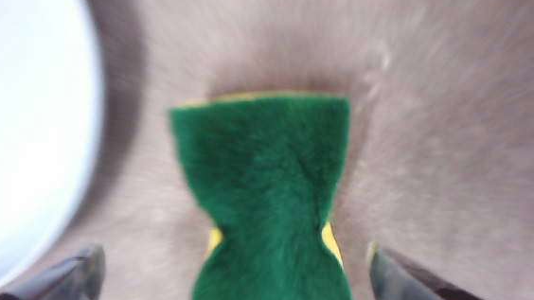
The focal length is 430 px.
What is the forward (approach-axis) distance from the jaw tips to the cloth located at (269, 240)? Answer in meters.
About 0.022 m.
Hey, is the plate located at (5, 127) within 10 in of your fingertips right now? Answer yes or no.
Yes.
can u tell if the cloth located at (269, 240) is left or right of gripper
Right.
